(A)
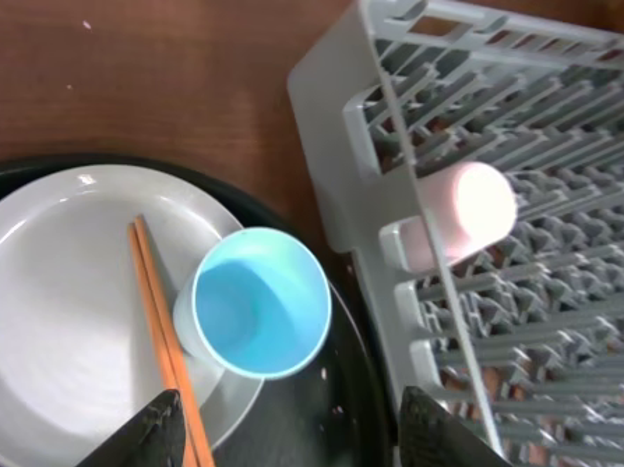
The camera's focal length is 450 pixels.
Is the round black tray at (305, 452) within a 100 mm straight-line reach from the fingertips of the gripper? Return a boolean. false
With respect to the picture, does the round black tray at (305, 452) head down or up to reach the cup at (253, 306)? up
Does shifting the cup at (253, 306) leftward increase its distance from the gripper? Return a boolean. true
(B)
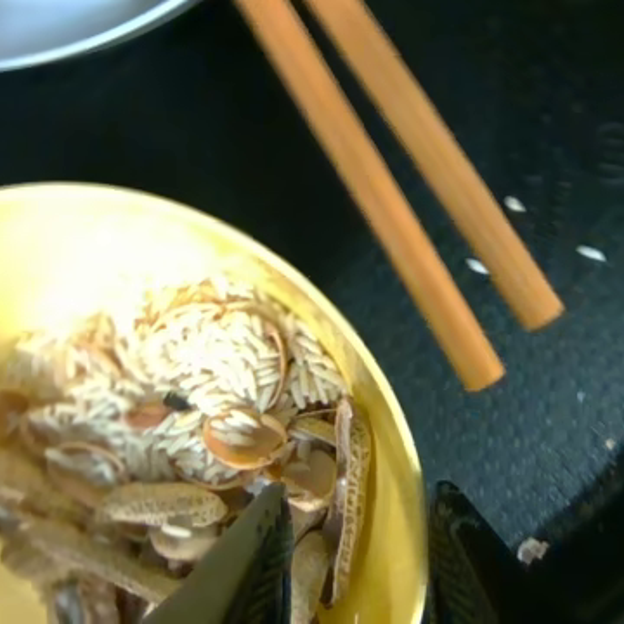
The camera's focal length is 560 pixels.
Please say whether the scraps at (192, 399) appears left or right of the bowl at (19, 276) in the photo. right
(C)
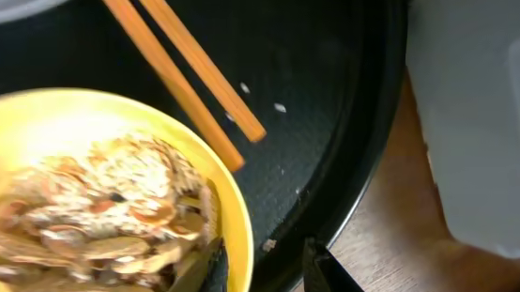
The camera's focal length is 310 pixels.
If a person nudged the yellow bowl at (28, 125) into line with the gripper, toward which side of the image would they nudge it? right
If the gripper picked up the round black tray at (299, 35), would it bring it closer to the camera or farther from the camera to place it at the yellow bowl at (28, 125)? closer
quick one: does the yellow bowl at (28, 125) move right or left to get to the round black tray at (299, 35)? right
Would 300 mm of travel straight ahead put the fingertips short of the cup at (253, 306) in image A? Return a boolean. false
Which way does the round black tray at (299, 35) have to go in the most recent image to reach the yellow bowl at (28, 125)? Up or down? down
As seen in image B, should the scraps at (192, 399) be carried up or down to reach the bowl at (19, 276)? up
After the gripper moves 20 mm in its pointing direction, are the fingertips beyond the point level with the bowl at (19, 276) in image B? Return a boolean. false
